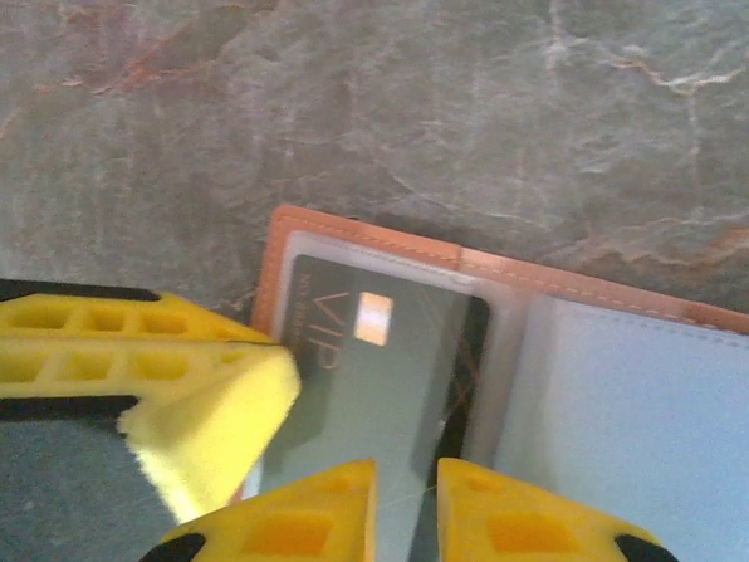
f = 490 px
Input: How far must the fingertips go to be at the pinkish-tan leather booklet at (377, 239), in mm? Tell me briefly.
Output: 57 mm, roughly.
Input: How far ahead along the tool axis is the grey VIP credit card at (377, 404) from the TCP, in mm? Tell me briefly.
Output: 26 mm.
Input: How far do I shift left or right to line up with the grey VIP credit card at (377, 404), in mm? Reply in plain English.
Output: 7 mm to the left to line up with the grey VIP credit card at (377, 404).
